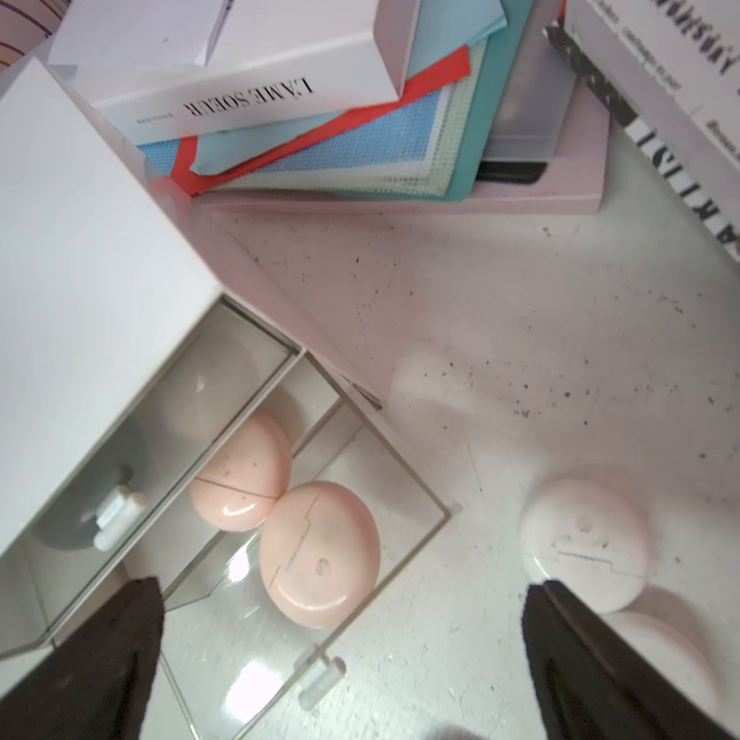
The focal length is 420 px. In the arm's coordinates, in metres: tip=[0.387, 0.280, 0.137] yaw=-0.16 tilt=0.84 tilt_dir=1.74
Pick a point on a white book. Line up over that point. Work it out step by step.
White book: at (303, 57)
Going straight down, the gripper lands at: (439, 556)
Offset right in the picture ≈ -0.047 m
Offset up in the picture ≈ 0.239 m
Picture right, in the arm's axes = (cos(yaw), sin(yaw)) = (cos(-0.16), sin(-0.16)) = (0.987, -0.159)
Picture up, in the arm's axes = (-sin(yaw), cos(yaw)) = (0.159, 0.987)
Move = offset right × picture right + offset up × picture up = -0.047 × (0.987, -0.159) + 0.239 × (0.159, 0.987) = (-0.008, 0.243) m
Target = tip + move = (0.387, 0.280) + (-0.008, 0.243) = (0.379, 0.523) m
Length of the move = √((-0.008)² + 0.243²) = 0.243 m
Lined up before moving (within 0.02 m)? 0.243 ≥ 0.02, so no
